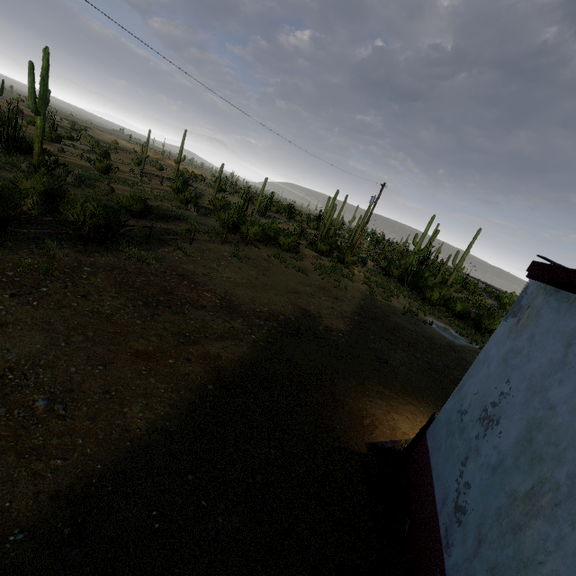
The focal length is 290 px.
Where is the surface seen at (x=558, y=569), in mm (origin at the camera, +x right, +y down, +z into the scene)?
(1944, 2022, 2070)

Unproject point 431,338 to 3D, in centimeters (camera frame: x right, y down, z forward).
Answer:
(770, 273, 1545)

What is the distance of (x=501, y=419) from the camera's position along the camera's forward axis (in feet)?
11.3

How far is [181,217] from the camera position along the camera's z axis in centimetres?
2117

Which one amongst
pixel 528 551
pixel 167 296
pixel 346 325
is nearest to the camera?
pixel 528 551

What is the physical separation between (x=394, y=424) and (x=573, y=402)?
15.0ft

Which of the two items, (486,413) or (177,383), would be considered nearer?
(486,413)

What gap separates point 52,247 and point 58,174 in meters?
16.2

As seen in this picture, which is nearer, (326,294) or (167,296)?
(167,296)

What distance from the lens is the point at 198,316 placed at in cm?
806

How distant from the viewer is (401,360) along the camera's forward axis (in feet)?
35.4

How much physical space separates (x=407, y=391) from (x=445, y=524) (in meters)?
5.24

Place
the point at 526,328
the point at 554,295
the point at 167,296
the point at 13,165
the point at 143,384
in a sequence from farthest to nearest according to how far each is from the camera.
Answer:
1. the point at 13,165
2. the point at 167,296
3. the point at 143,384
4. the point at 526,328
5. the point at 554,295

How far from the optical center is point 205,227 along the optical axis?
20.1 metres

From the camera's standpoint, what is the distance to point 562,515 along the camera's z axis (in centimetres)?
223

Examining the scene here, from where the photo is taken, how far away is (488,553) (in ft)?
8.91

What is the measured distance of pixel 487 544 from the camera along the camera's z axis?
2779mm

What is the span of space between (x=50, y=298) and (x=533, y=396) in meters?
8.86

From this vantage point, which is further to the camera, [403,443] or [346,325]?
[346,325]

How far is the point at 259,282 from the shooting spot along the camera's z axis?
13.5 metres

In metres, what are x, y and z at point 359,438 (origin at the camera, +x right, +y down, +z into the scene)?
(1.45, 3.04, 5.82)

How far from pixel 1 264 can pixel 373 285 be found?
73.7 feet

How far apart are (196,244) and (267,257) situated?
4772 mm
